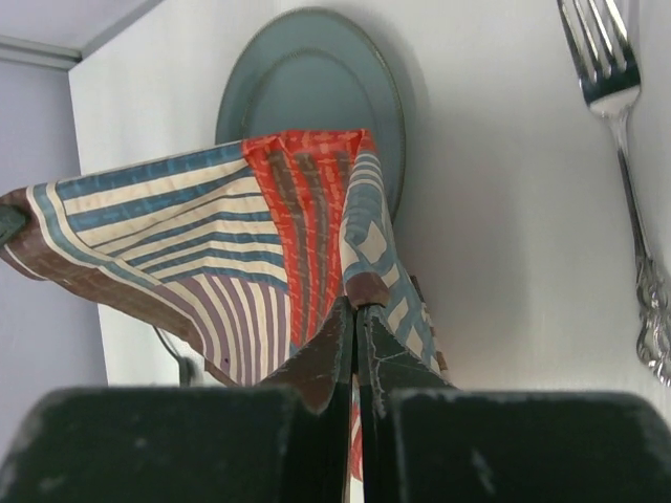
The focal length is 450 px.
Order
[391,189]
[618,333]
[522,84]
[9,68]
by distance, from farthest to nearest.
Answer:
[9,68] → [391,189] → [522,84] → [618,333]

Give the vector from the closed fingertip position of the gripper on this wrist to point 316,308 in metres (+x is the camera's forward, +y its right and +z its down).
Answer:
(0.147, -0.019, 0.020)

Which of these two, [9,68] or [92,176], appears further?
[9,68]

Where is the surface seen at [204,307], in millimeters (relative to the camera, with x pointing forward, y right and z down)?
(343, -97, 42)

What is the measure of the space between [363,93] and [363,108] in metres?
0.010

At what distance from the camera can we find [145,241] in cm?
30.9

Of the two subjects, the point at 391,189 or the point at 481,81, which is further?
the point at 391,189

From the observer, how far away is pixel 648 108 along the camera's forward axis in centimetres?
21.3

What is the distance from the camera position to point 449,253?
299 mm

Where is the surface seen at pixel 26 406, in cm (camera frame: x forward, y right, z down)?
(72.0, -47.6, 23.9)

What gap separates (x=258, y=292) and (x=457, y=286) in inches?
5.45

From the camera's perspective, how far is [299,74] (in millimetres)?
367

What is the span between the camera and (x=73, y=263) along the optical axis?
319 millimetres

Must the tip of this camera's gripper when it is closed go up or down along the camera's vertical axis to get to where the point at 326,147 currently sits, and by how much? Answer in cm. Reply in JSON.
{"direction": "up", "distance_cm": 7.5}

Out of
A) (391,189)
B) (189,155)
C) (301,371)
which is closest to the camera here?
(301,371)

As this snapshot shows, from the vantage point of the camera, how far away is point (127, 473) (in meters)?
0.031

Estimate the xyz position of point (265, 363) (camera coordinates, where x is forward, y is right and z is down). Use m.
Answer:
(0.347, -0.053, 0.085)

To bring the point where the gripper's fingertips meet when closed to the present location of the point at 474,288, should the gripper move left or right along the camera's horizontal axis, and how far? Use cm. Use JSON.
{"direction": "right", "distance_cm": 8.3}

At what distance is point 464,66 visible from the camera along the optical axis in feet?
0.909

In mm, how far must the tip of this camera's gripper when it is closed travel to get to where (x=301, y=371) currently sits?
65

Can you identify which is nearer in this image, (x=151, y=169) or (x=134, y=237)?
(x=151, y=169)

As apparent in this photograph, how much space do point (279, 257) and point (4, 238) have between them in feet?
0.561

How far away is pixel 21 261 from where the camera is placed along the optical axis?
1.035 feet

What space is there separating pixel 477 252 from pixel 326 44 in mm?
188

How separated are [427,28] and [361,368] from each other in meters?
0.270

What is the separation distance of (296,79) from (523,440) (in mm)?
375

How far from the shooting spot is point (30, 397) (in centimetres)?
72.2
